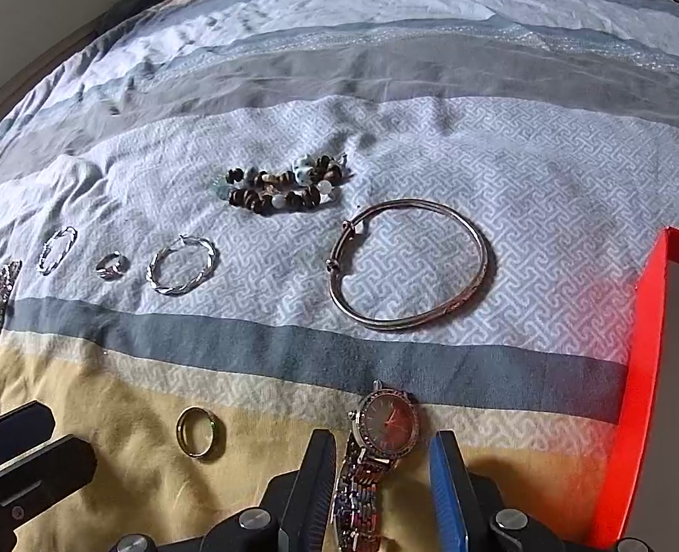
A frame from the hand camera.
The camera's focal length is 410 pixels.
measured depth of the watch at pixel (373,463):
12.0 cm
point (573,92)/point (204,49) closer to camera:
point (573,92)
point (511,283) depth (from camera):
15.4 cm
